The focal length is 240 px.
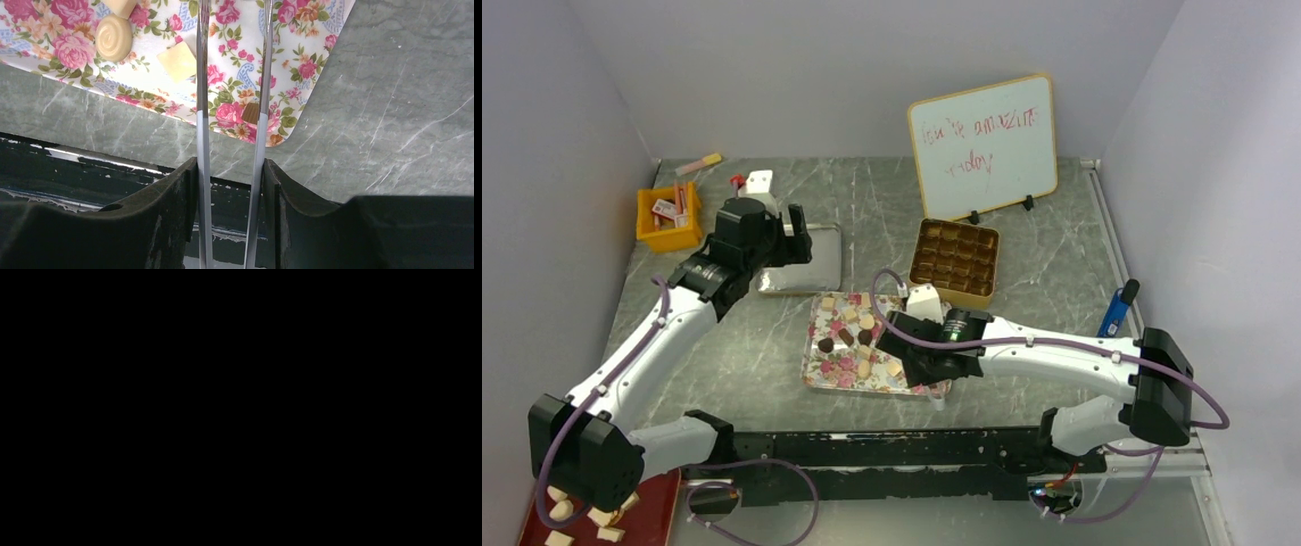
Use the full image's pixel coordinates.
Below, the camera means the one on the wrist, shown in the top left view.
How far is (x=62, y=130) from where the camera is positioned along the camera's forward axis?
241 millimetres

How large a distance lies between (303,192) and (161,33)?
18.0 cm

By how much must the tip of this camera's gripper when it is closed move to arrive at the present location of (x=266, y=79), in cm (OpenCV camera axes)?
(2.2, -5.4, 0.8)

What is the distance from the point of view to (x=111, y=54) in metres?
0.198

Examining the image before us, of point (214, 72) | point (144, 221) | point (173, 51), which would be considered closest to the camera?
point (144, 221)

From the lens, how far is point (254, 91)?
0.742 ft

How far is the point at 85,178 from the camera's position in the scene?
26.2 cm

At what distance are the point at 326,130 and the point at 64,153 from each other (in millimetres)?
272

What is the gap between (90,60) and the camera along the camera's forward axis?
0.212m

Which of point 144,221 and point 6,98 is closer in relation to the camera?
point 144,221

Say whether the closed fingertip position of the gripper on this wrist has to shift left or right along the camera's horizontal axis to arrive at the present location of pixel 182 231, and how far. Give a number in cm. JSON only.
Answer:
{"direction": "left", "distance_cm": 1.9}

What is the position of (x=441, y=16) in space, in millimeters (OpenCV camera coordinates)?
(173, -101, 208)

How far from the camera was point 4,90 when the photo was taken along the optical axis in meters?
0.224

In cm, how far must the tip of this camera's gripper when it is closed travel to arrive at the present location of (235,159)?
10.9

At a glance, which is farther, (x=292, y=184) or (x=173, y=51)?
(x=173, y=51)

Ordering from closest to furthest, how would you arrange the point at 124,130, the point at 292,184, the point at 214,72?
the point at 292,184, the point at 214,72, the point at 124,130

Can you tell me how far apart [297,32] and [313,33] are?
1.4 centimetres

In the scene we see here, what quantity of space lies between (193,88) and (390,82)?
187 mm

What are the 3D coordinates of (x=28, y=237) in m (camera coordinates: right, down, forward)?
(-0.029, 0.014, 0.033)

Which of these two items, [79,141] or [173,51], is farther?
[79,141]

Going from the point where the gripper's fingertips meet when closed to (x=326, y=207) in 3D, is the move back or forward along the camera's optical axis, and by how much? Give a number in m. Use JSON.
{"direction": "back", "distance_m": 0.076}

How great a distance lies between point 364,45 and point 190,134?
18.2cm

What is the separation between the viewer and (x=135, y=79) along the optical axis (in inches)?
8.65

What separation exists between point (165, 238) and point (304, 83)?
0.591 feet

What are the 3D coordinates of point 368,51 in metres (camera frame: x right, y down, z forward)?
(0.115, -0.073, 0.218)

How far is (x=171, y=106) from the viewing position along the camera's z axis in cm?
22.5

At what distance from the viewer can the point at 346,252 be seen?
3.8 cm
